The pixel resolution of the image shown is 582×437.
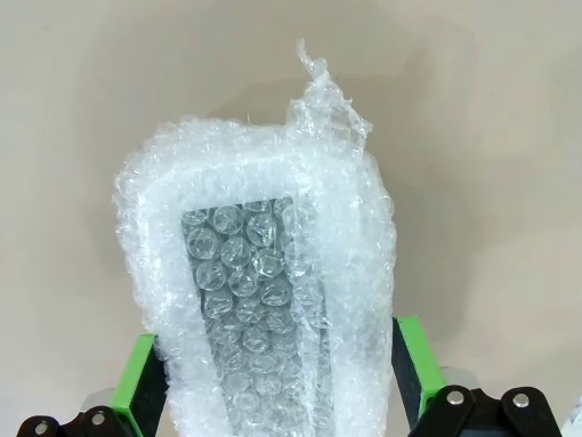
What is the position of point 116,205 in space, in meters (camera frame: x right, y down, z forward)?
(-0.078, -0.006, 0.175)

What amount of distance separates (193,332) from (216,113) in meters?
0.084

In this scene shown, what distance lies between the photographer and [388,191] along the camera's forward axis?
17.6 cm

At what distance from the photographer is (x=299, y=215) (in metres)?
0.121

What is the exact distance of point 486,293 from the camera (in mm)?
206

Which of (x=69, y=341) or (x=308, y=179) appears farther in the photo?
(x=69, y=341)

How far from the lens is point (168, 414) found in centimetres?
25.3

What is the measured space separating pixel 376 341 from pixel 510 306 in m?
0.122

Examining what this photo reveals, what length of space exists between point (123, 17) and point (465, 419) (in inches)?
6.79

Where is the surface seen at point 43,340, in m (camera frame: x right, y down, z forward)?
(-0.153, 0.076, 0.218)

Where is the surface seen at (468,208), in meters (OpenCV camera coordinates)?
(0.082, -0.005, 0.181)

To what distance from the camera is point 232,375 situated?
0.137m

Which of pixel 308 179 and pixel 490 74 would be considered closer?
pixel 308 179

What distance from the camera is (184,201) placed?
0.117 meters

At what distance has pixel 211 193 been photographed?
117 millimetres

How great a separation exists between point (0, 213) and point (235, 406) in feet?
0.495

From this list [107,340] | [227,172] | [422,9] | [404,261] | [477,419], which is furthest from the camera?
[107,340]

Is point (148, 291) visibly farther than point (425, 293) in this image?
No

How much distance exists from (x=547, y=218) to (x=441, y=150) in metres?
0.076

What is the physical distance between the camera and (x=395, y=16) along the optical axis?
0.141 m

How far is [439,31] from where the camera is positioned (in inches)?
5.65

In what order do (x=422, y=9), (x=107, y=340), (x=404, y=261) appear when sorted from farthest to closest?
(x=107, y=340)
(x=404, y=261)
(x=422, y=9)

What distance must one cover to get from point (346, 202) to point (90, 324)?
0.559 feet
